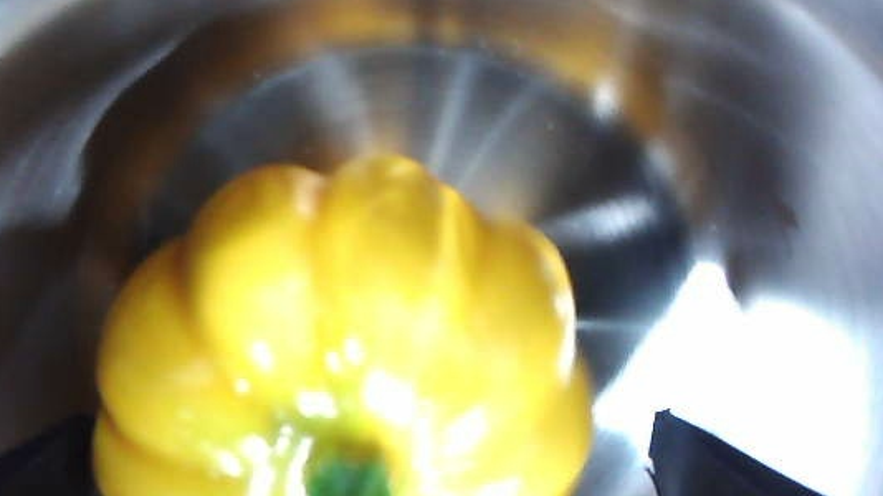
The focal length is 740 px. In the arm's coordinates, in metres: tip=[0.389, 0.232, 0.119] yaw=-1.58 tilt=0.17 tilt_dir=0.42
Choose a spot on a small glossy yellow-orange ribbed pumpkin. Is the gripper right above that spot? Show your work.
Small glossy yellow-orange ribbed pumpkin: pixel (343, 409)
Where the gripper would land: (378, 436)
Offset right in the picture ≈ -0.003 m
Offset up in the picture ≈ 0.016 m
Picture right, in the arm's axes = (cos(yaw), sin(yaw)) = (cos(-1.58), sin(-1.58)) = (-0.009, -1.000)
Picture up, in the arm's axes = (-sin(yaw), cos(yaw)) = (1.000, -0.009)
Move = offset right × picture right + offset up × picture up = -0.003 × (-0.009, -1.000) + 0.016 × (1.000, -0.009) = (0.016, 0.003) m
Target = tip + move = (0.389, 0.232) + (0.016, 0.003) = (0.405, 0.235) m
Distance to move = √(0.016² + 0.003²) = 0.016 m
Lined up (within 0.02 m)? 0.016 < 0.02, so yes
